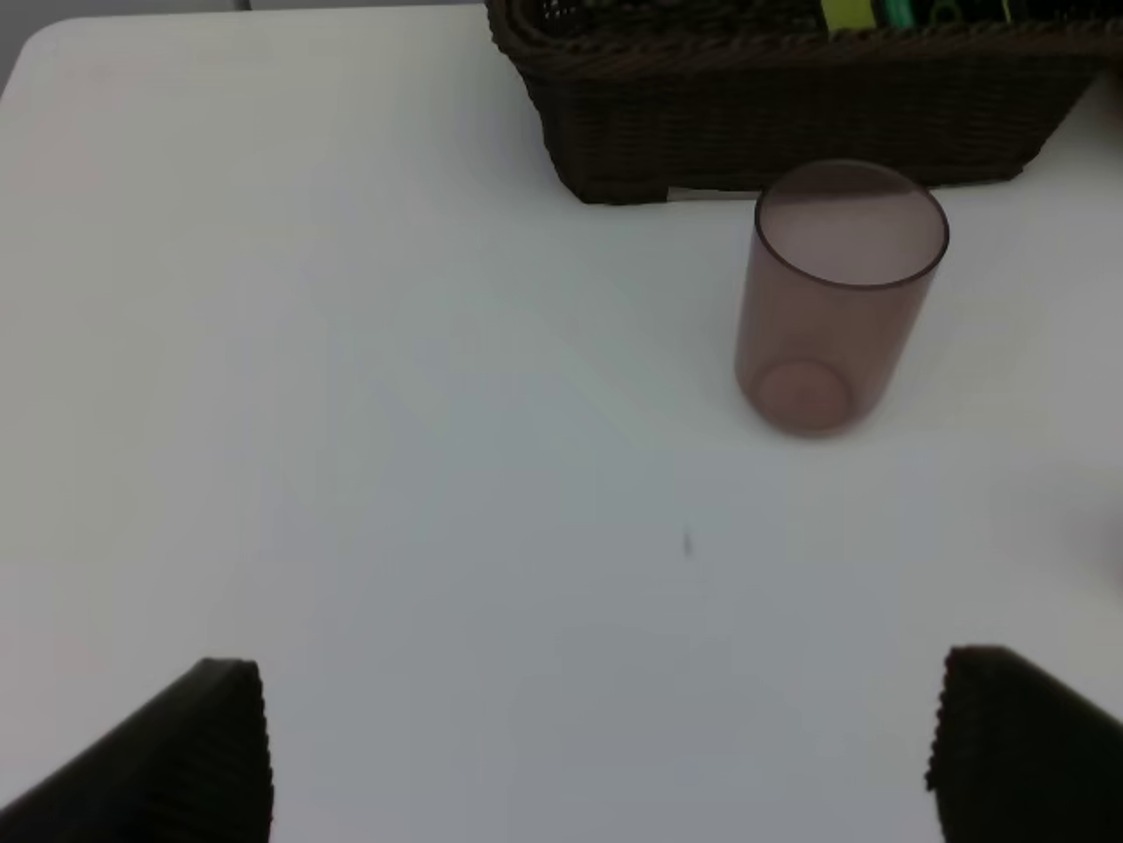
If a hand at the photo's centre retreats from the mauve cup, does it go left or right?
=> Left.
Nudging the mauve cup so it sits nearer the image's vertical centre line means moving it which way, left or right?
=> Left.
